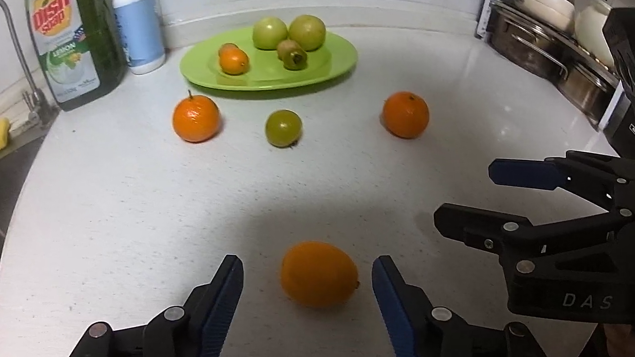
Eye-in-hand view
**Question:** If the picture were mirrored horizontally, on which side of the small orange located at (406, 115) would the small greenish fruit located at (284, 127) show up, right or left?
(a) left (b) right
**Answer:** (b)

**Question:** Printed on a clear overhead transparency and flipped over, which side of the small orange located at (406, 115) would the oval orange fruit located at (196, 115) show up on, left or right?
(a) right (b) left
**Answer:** (a)

